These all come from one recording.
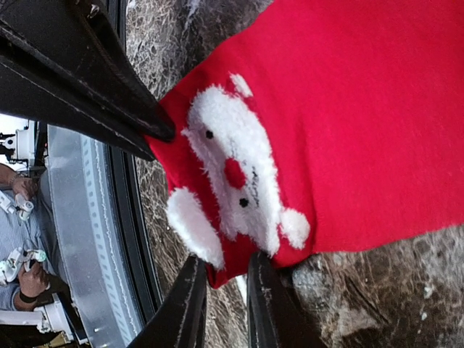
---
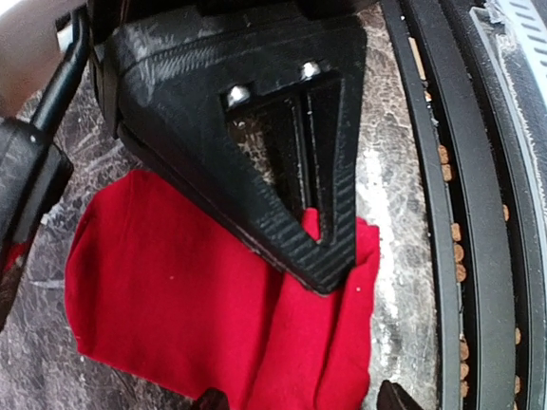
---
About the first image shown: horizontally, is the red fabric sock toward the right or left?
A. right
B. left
A. right
